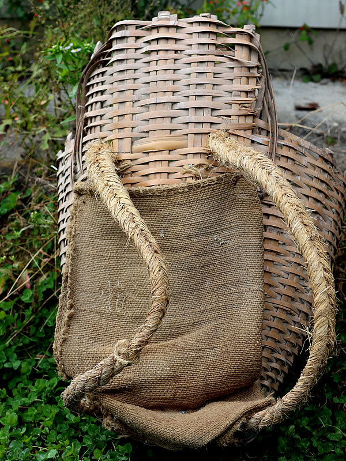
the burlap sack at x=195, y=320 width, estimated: 31 cm.
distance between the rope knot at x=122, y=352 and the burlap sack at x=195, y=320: 19 cm.
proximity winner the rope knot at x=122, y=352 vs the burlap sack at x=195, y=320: The rope knot.
